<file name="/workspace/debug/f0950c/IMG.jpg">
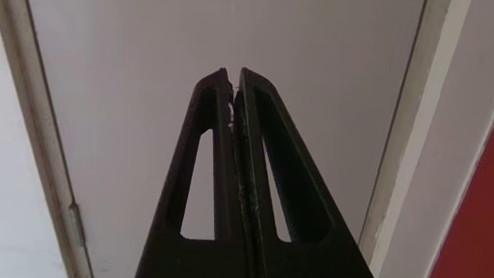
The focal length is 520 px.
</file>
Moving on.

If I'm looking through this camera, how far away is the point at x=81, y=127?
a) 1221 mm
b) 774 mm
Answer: b) 774 mm
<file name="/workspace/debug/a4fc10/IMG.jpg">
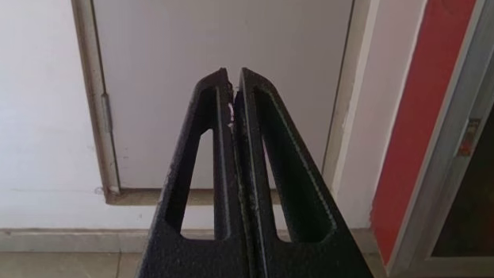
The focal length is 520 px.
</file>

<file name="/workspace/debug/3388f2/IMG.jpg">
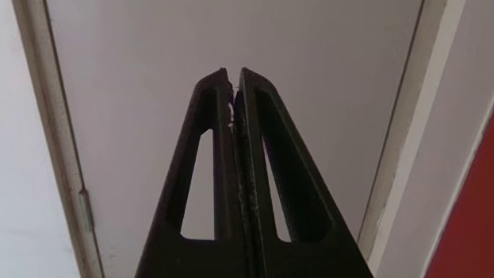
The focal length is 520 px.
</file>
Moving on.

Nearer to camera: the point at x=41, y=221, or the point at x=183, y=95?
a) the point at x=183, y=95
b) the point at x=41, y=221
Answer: a) the point at x=183, y=95
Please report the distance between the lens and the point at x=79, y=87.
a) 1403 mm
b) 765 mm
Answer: b) 765 mm
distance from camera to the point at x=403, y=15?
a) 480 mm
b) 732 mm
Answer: b) 732 mm
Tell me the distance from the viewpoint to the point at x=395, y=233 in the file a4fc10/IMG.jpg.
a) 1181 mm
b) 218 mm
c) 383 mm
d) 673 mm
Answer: a) 1181 mm
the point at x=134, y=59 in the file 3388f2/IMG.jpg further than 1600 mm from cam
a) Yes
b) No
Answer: b) No
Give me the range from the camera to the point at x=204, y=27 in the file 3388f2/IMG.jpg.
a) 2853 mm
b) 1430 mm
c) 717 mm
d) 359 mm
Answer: c) 717 mm
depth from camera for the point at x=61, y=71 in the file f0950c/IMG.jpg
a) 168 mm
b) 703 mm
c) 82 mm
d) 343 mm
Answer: b) 703 mm
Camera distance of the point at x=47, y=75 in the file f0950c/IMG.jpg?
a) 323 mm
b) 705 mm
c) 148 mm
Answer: b) 705 mm
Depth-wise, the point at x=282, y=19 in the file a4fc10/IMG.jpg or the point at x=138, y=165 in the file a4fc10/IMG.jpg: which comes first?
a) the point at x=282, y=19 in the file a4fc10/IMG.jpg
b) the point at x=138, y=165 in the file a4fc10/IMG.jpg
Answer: a) the point at x=282, y=19 in the file a4fc10/IMG.jpg
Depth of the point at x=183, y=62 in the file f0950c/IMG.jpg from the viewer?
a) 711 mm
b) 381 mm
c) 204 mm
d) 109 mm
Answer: a) 711 mm
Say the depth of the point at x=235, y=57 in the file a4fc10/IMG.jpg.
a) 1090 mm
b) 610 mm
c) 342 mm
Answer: a) 1090 mm
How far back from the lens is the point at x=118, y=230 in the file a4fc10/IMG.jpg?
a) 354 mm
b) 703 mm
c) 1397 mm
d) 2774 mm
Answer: c) 1397 mm
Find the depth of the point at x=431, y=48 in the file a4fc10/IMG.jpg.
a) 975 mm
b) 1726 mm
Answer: a) 975 mm
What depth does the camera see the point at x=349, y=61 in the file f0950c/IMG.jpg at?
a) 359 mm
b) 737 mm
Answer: b) 737 mm
